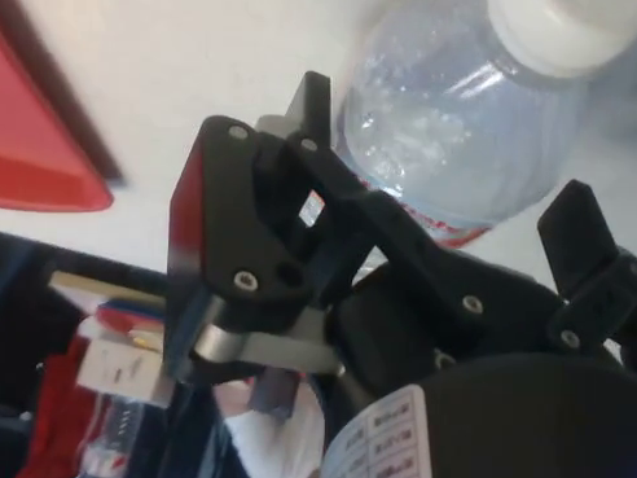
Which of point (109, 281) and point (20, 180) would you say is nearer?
point (20, 180)

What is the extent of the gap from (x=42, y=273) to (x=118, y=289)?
0.915 meters

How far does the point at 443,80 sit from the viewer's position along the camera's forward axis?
0.629 feet

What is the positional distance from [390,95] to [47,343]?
2.198m

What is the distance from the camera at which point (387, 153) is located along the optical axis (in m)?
0.209

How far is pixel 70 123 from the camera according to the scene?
1.346ft

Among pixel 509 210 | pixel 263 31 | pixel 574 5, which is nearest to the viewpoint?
pixel 574 5

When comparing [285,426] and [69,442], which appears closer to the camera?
[285,426]

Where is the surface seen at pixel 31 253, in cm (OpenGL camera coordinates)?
(-74.3, -3.8, -208.9)

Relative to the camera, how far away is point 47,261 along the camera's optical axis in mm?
2156

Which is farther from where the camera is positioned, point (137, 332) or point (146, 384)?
point (146, 384)

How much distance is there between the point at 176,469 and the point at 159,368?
10.546 feet

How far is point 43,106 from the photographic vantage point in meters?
0.349

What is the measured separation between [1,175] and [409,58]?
0.358m

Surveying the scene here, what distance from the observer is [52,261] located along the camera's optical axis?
2.141 meters

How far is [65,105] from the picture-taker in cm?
38.7

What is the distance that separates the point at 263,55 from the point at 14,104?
17.2 cm

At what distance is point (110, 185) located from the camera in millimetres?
498

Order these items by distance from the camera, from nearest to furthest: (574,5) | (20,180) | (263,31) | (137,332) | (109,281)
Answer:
(574,5) → (263,31) → (20,180) → (137,332) → (109,281)

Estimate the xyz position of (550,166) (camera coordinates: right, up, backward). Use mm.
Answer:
(61, 19, -205)

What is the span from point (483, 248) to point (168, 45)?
202 mm

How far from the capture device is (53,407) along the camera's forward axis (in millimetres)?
2248

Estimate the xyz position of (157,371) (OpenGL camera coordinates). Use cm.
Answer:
(-31.3, -25.7, -154.4)
